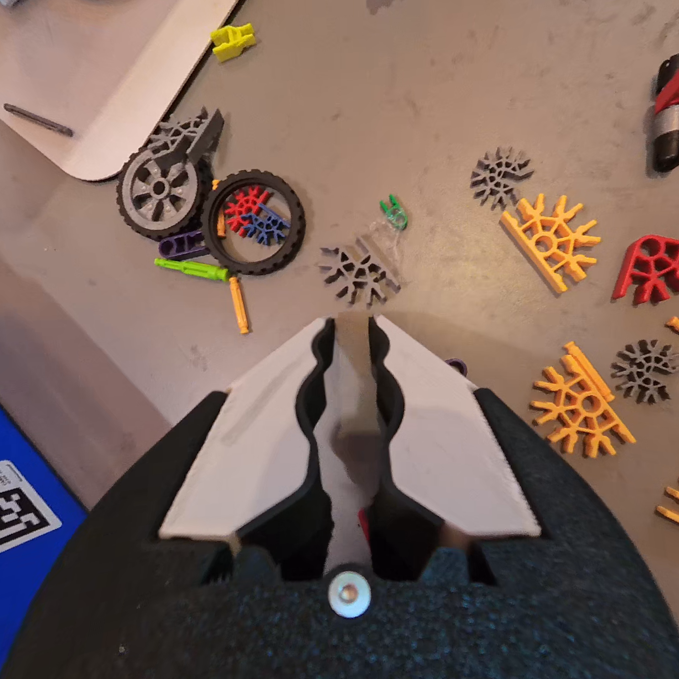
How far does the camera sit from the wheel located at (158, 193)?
about 17.9 cm
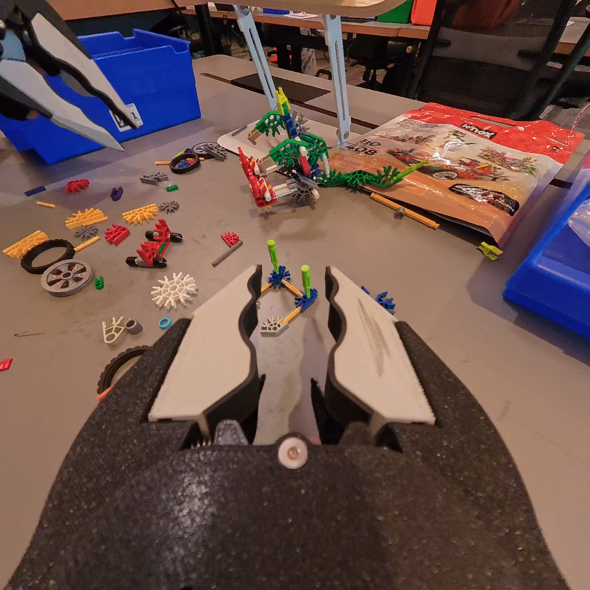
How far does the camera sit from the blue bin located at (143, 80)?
about 38.5 cm
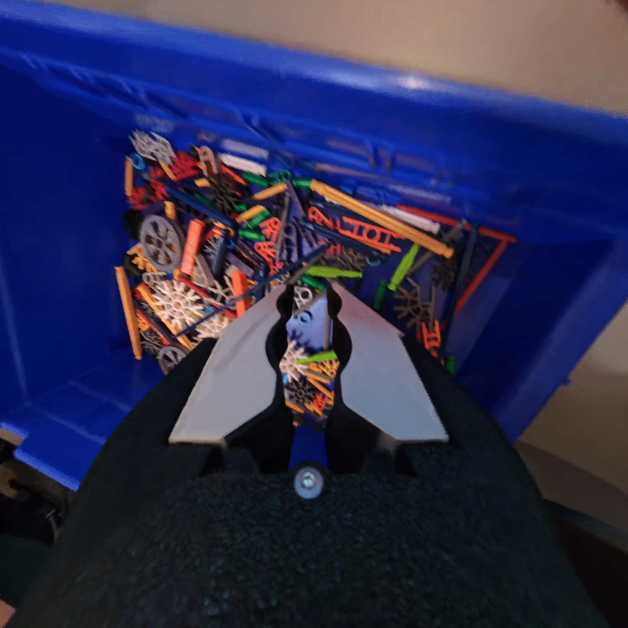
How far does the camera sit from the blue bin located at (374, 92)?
about 5.8 cm
